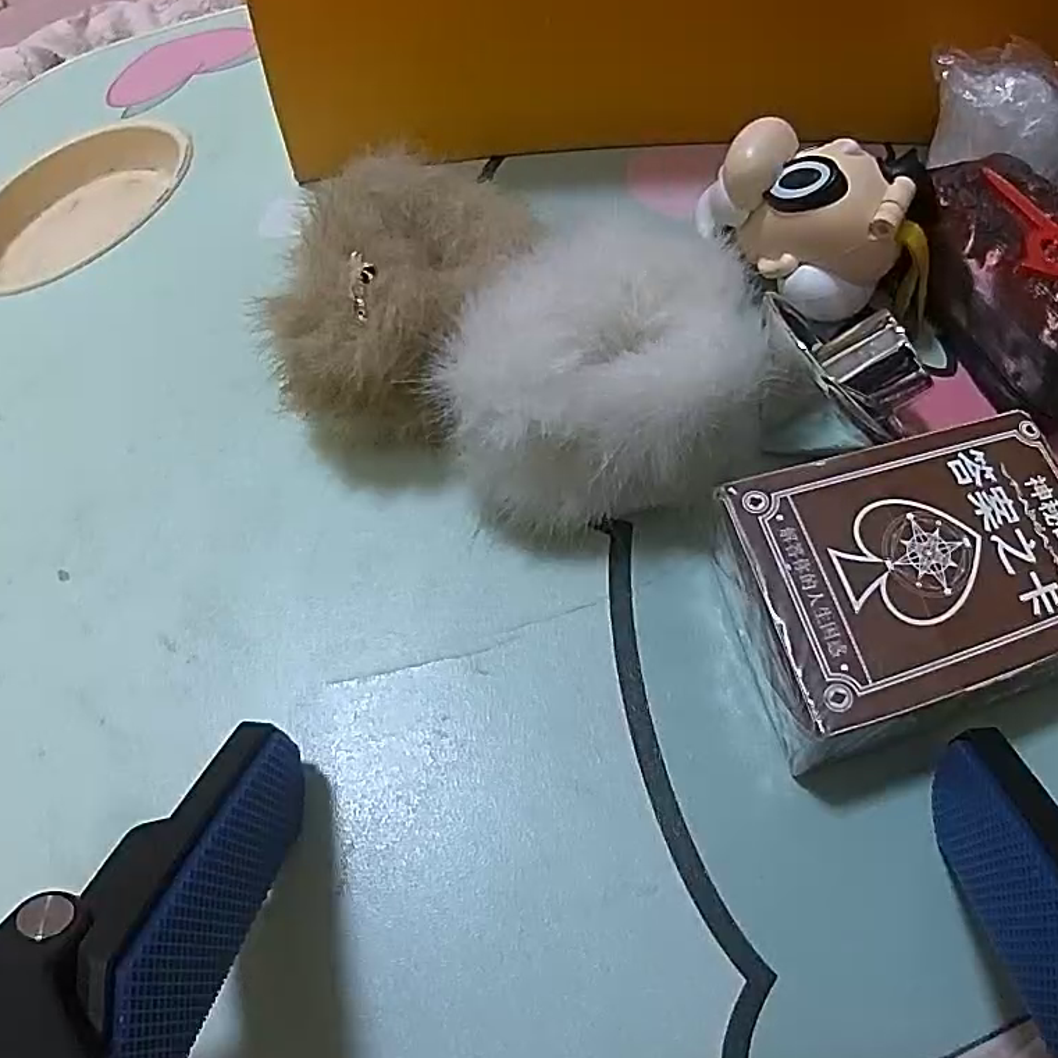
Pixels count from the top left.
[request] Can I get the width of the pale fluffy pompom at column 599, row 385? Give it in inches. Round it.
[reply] 2 in
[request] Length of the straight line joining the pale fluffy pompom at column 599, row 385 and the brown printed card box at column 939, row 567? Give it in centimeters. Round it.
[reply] 5 cm
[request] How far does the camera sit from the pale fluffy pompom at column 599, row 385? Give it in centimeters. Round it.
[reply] 12 cm
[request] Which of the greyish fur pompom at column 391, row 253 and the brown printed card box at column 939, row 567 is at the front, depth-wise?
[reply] The brown printed card box
